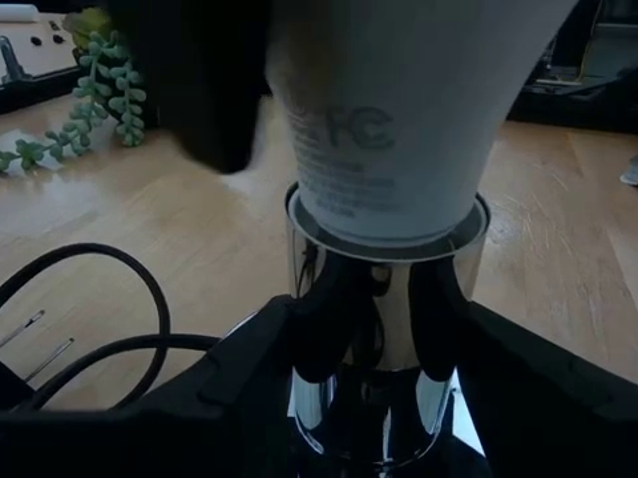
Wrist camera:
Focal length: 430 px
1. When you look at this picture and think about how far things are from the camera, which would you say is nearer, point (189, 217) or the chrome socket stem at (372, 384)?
The closer one is the chrome socket stem at (372, 384).
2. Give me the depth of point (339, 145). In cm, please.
Roughly 6.7 centimetres from the viewpoint.
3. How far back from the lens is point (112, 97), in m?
It's about 0.306 metres away.
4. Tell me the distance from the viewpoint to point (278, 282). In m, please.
Roughly 0.185 metres from the viewpoint.
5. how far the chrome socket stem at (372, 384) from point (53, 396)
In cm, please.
I'd say 11.3 centimetres.
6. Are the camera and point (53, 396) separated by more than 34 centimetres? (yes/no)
no
